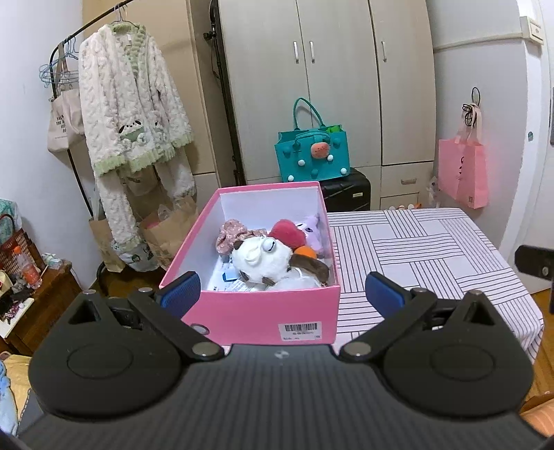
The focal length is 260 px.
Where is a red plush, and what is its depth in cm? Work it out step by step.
Position in the image: (285, 232)
Opposite edges: (274, 225), (305, 243)
Size in the image = sqrt((305 - 274)**2 + (243 - 225)**2) = 36 px
True size ~ 5.9 cm
Depth = focal length * true size / size in the image = 260 * 5.9 / 36 = 42.6 cm
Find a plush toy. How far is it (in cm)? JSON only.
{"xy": [312, 222], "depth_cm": 50.0}
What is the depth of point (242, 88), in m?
1.064
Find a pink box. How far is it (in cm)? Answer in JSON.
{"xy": [235, 317], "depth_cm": 27.6}
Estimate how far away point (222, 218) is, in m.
0.524
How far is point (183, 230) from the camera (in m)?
1.186
